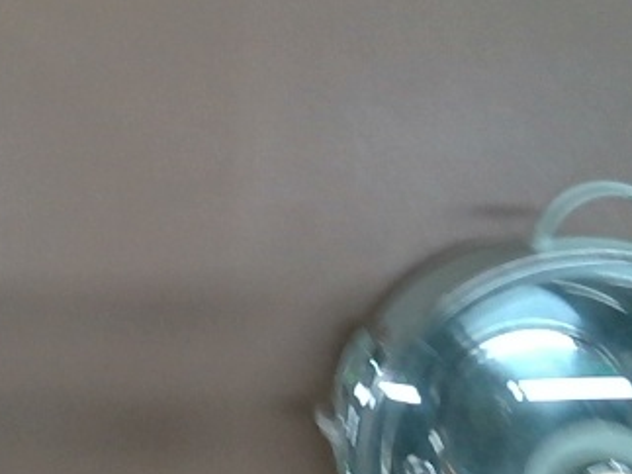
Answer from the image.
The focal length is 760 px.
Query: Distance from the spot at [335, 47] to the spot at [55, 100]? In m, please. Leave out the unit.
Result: 0.20
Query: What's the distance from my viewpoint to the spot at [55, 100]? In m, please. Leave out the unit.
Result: 0.55
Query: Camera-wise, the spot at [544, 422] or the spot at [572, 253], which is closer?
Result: spot at [572, 253]
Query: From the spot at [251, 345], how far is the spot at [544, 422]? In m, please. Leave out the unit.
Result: 0.21
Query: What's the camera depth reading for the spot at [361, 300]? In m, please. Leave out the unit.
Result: 0.55
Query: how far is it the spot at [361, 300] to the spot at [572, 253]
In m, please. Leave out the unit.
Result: 0.16
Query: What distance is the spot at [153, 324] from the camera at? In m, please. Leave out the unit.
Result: 0.55
